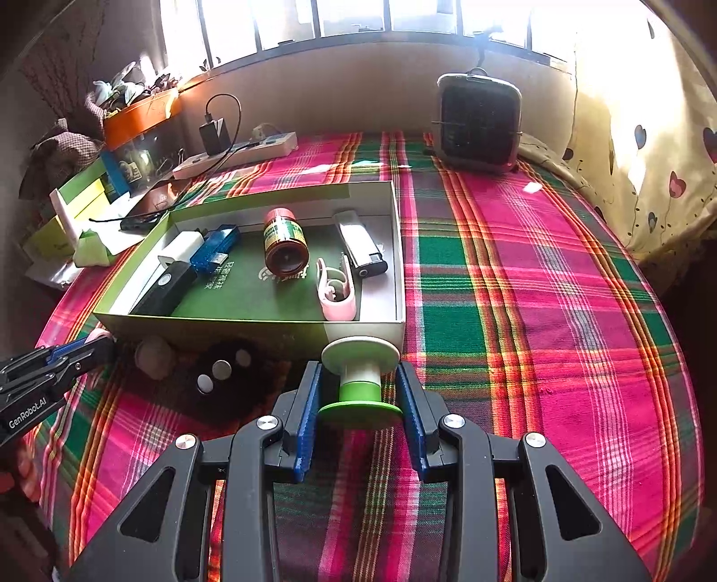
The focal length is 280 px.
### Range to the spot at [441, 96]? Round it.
0.26 m.

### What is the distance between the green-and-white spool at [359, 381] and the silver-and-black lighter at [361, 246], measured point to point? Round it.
0.12 m.

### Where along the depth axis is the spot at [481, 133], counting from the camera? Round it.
0.27 m.

